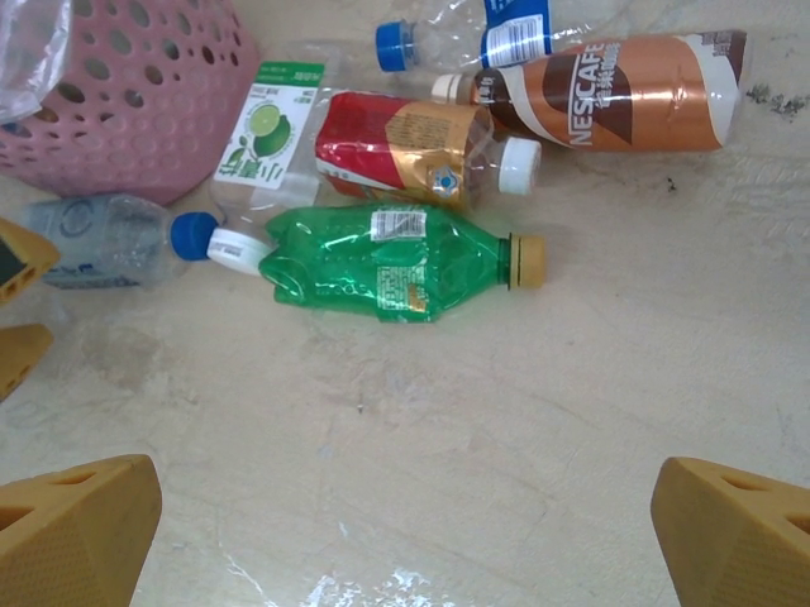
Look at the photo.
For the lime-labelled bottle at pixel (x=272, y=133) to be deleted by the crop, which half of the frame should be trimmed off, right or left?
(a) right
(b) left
b
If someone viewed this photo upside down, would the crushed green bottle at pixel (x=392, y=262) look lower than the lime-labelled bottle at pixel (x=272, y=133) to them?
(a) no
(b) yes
a
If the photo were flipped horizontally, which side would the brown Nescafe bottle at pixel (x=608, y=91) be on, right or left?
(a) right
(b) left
b
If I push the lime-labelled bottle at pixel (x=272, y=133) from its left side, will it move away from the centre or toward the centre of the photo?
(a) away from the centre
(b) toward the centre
b
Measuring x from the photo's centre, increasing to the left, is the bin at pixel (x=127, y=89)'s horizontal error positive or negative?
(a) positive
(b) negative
a
